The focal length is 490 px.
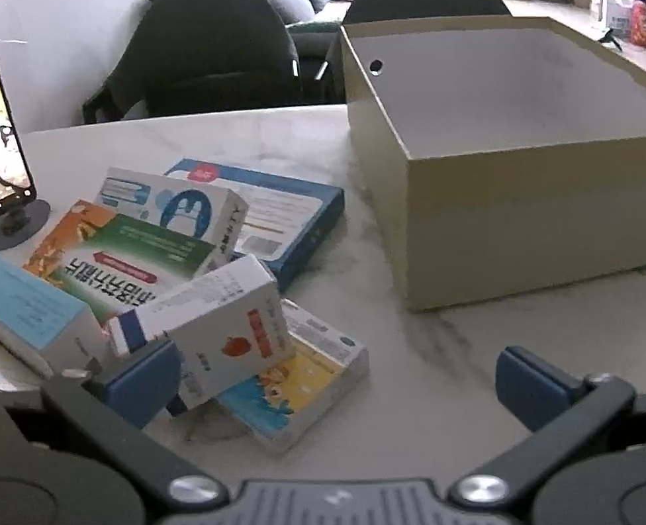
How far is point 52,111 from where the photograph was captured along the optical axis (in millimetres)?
913

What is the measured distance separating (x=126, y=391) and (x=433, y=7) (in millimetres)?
1102

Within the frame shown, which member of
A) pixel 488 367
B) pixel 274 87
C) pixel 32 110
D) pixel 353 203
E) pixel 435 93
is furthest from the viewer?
pixel 274 87

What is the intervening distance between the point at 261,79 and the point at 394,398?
1.017 meters

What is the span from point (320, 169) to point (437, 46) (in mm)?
185

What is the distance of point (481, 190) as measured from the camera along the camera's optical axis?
26.0cm

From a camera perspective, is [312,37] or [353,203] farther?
[312,37]

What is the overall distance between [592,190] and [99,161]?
0.511 meters

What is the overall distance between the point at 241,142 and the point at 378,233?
0.219 m

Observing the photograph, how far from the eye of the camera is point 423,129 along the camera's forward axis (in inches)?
19.78

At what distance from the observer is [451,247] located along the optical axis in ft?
0.936

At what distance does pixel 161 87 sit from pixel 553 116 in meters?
0.988

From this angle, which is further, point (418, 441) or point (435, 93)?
point (435, 93)

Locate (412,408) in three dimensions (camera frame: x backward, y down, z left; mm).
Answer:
(-269, 83, -50)

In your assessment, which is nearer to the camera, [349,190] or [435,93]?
[349,190]

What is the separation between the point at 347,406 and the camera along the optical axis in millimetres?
275

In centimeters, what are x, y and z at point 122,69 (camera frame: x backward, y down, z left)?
(-107.6, -46.6, 49.5)

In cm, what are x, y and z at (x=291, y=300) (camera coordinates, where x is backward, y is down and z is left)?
(-34.1, 2.6, 2.2)

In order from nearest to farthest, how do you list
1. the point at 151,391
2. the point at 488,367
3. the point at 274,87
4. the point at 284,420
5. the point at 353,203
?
the point at 151,391, the point at 284,420, the point at 488,367, the point at 353,203, the point at 274,87

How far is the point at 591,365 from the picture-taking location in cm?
27.1

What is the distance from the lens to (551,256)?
0.298 meters

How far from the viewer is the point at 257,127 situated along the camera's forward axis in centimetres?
54.6

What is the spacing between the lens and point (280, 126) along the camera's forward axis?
0.545 metres
